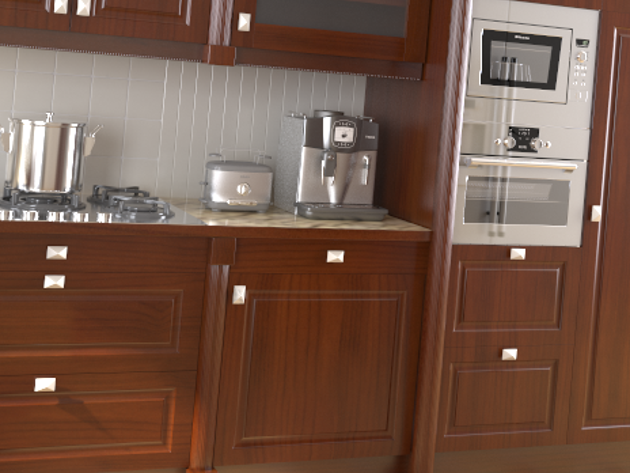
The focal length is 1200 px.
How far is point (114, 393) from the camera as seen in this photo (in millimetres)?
3385

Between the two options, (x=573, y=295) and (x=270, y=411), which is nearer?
(x=270, y=411)

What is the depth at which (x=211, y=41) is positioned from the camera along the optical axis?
11.2ft

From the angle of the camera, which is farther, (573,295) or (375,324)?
(573,295)

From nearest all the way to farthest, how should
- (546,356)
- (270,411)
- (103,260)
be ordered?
(103,260)
(270,411)
(546,356)

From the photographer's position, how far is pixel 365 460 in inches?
146

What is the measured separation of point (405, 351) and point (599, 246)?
0.75 meters

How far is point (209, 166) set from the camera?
366cm

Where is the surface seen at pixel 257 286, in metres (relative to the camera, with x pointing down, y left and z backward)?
(0.14, 0.16, -3.48)

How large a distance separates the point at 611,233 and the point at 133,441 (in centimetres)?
163

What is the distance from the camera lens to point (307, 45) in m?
3.54

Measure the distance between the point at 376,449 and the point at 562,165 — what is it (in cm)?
104

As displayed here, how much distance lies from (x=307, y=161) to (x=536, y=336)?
0.92m

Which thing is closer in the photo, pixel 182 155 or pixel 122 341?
pixel 122 341

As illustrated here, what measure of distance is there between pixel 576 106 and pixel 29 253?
1.74 metres

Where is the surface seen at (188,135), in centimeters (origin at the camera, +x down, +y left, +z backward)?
(-33, 41, -393)

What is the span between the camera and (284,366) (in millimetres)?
3548

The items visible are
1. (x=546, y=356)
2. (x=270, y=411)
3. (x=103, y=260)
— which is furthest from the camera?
(x=546, y=356)

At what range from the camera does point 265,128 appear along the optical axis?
4.02 metres

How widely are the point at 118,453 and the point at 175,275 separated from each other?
19.6 inches

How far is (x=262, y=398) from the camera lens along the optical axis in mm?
3540

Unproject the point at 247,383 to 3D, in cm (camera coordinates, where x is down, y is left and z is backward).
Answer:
(41, 19, -352)

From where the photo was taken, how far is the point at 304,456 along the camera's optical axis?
362cm
